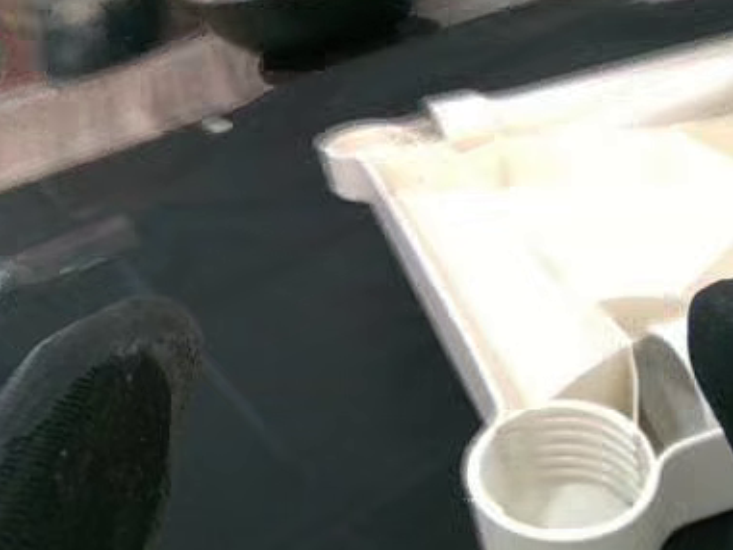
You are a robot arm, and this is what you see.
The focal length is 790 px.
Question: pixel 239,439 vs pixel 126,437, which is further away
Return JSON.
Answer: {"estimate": "pixel 239,439"}

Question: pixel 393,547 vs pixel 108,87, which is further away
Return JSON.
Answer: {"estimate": "pixel 108,87"}

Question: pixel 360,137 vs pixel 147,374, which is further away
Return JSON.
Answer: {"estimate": "pixel 360,137"}

